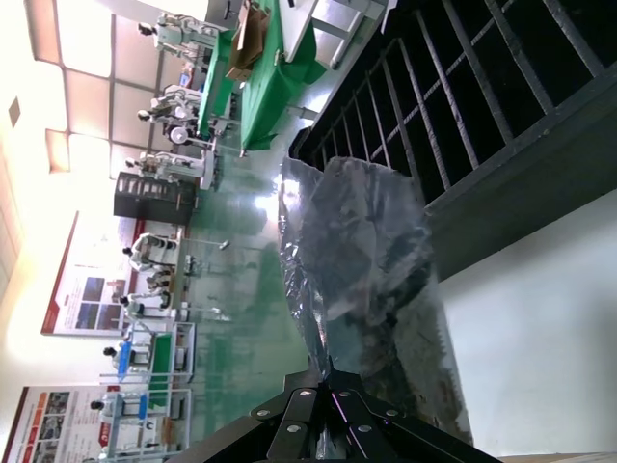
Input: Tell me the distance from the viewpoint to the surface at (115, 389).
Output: It's about 6.8m away.
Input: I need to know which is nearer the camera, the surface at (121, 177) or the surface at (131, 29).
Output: The surface at (131, 29), it seems.
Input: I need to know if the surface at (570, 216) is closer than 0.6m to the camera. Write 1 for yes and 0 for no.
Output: 1
